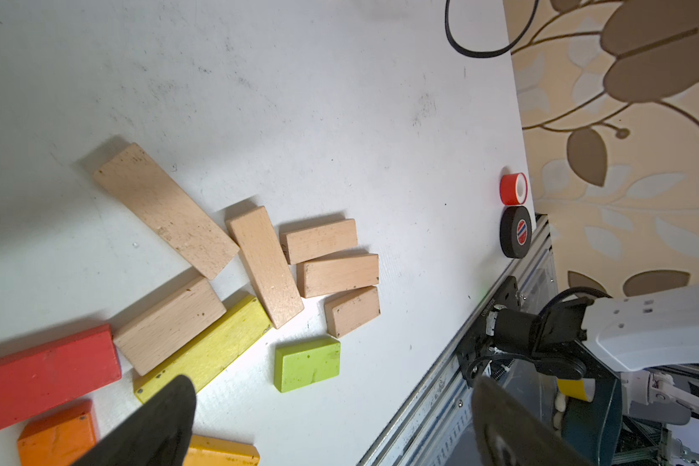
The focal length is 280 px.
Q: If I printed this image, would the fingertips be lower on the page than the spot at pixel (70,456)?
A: No.
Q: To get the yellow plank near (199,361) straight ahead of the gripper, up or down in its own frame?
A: Down.
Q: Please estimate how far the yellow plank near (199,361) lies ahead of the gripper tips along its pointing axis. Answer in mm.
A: 70 millimeters.
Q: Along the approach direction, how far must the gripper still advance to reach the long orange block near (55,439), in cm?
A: 2.3 centimeters.
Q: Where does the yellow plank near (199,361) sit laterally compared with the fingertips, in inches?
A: Left by 3.6 inches.
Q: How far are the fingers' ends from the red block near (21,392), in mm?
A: 165 millimeters.
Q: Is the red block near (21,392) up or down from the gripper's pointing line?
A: Down.
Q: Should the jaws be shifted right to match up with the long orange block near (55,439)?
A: No.
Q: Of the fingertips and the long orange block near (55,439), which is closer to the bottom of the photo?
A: The long orange block near (55,439).
